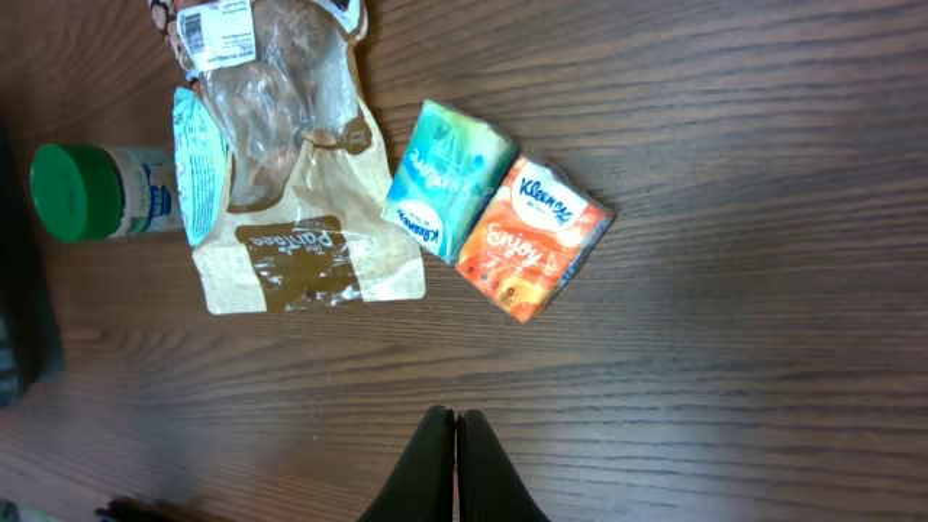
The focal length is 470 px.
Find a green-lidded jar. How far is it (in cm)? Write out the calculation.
Pixel: (105, 187)
Edges: (101, 147), (109, 237)
Apparent size = √((109 − 101)² + (237 − 147)²) = 90 px
Physical size ≈ 6.1 cm
Depth = focal length × physical size ÷ apparent size = 470 × 6.1 ÷ 90 = 31.9 cm
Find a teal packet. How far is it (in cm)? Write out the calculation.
Pixel: (458, 157)
Edges: (409, 235), (476, 119)
Apparent size = √((476 − 409)² + (235 − 119)²) = 134 px
Physical size ≈ 7.2 cm
Depth = focal length × physical size ÷ apparent size = 470 × 7.2 ÷ 134 = 25.3 cm
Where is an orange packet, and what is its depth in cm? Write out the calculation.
Pixel: (543, 224)
Edges: (488, 296), (569, 185)
Apparent size = √((569 − 488)² + (296 − 185)²) = 137 px
Physical size ≈ 7.3 cm
Depth = focal length × physical size ÷ apparent size = 470 × 7.3 ÷ 137 = 25.0 cm
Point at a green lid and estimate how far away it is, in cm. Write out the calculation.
Pixel: (76, 174)
Edges: (76, 145), (76, 239)
Apparent size = 239 − 145 = 94 px
Physical size ≈ 6.3 cm
Depth = focal length × physical size ÷ apparent size = 470 × 6.3 ÷ 94 = 31.5 cm
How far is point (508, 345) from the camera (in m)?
0.28
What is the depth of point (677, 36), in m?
0.22
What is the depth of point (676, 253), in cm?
23.4
